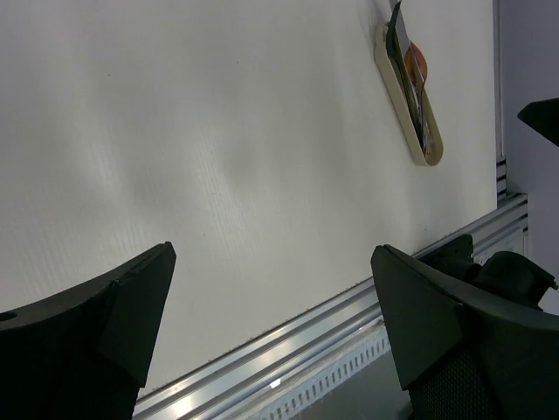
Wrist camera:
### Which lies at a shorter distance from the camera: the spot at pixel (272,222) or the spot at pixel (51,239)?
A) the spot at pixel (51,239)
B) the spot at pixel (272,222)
A) the spot at pixel (51,239)

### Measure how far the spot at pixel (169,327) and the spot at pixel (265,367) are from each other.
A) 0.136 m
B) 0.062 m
A) 0.136 m

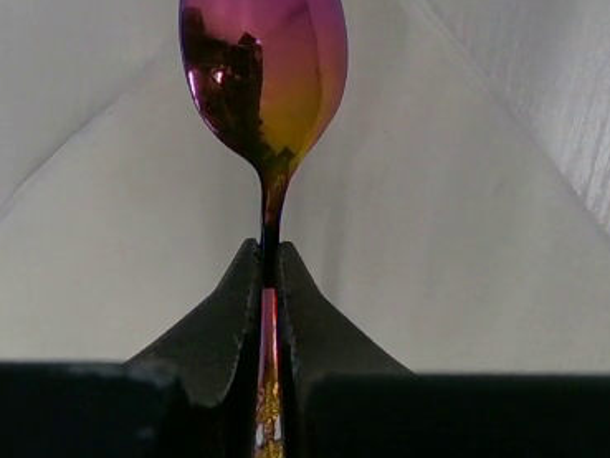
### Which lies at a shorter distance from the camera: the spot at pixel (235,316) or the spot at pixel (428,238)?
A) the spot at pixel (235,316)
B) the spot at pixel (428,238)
A) the spot at pixel (235,316)

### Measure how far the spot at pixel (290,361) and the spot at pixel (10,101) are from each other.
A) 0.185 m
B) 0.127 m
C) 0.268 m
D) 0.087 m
B) 0.127 m

